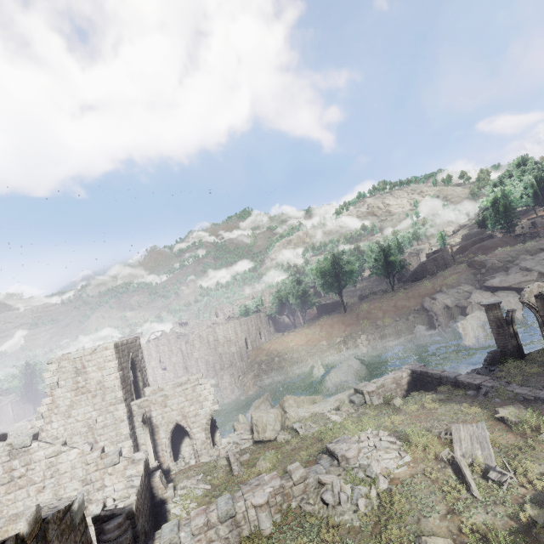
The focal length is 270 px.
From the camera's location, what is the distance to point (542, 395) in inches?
539

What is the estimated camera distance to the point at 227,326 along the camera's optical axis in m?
46.8

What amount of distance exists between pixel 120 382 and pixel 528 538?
21.2 m

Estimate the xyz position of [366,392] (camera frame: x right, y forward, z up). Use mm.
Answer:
(6838, 19625, -8678)

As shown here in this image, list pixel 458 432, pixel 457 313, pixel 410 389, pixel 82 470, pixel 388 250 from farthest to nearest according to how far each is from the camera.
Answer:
pixel 388 250 → pixel 457 313 → pixel 410 389 → pixel 82 470 → pixel 458 432

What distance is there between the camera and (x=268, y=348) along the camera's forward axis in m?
51.0

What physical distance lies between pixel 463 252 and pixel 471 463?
241 ft

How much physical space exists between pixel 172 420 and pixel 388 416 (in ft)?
49.4

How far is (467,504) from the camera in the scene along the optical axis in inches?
386

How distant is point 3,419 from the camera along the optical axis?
67.5m

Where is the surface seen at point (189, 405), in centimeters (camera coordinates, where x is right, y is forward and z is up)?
(-626, 2053, -1004)

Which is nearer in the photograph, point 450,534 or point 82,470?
point 450,534

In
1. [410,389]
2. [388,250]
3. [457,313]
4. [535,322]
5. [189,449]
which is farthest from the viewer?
[388,250]

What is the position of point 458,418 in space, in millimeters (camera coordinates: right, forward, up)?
(9951, 14508, -7821)

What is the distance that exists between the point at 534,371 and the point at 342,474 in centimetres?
1339

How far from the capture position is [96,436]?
722 inches

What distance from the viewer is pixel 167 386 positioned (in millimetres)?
23406

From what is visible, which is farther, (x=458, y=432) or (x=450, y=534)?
(x=458, y=432)

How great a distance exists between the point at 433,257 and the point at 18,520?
6774cm

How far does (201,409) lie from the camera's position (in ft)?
67.6

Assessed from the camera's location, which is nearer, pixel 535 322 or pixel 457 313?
pixel 535 322

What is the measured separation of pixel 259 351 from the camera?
51.1m

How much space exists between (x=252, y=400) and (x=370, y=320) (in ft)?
82.4
